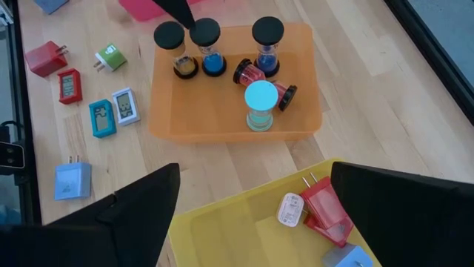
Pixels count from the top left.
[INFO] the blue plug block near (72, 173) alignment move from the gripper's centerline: left by 27.3 cm, down by 14.1 cm
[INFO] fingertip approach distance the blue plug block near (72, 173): 24.0 cm
